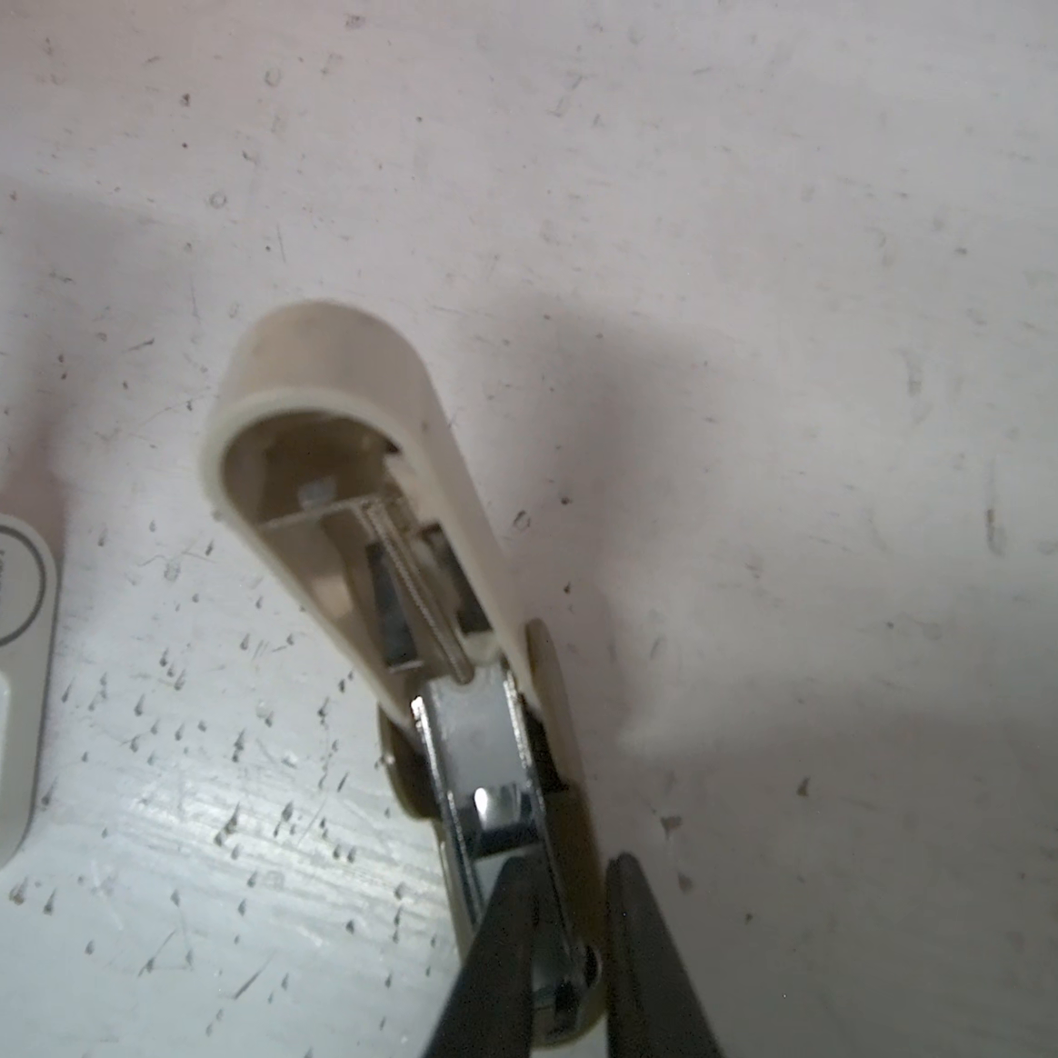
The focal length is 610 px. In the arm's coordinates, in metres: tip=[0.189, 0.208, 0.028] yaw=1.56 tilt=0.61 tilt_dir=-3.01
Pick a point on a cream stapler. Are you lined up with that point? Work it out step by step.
Cream stapler: at (363, 453)
Going straight down, the gripper lands at: (567, 873)
Gap right in the picture ≈ -0.019 m
Gap up in the picture ≈ 0.055 m
Picture right, in the arm's axes = (cos(yaw), sin(yaw)) = (cos(1.56), sin(1.56)) = (0.011, 1.000)
Picture up, in the arm's axes = (-sin(yaw), cos(yaw)) = (-1.000, 0.011)
Move = gap right × picture right + gap up × picture up = -0.019 × (0.011, 1.000) + 0.055 × (-1.000, 0.011) = (-0.055, -0.018) m
Target = tip + move = (0.189, 0.208) + (-0.055, -0.018) = (0.134, 0.190) m
Distance to move = √((-0.055)² + (-0.018)²) = 0.058 m
Lined up (within 0.02 m)? 0.058 ≥ 0.02, so no
